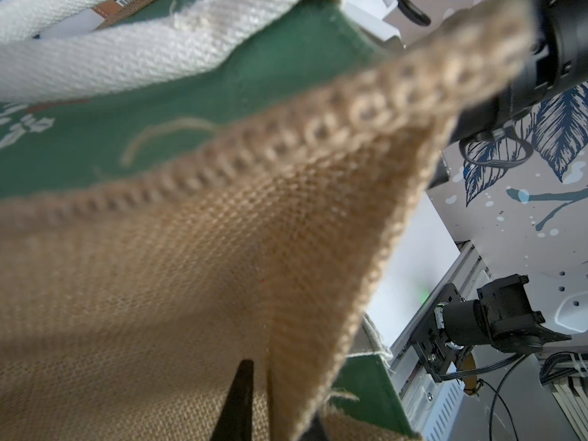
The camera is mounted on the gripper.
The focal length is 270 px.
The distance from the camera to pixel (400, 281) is 483 millimetres.
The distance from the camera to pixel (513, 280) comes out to 400 millimetres.
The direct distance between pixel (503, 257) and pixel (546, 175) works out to 193 millimetres.
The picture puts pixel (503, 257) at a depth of 699 millimetres.
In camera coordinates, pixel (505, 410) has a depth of 521 millimetres.
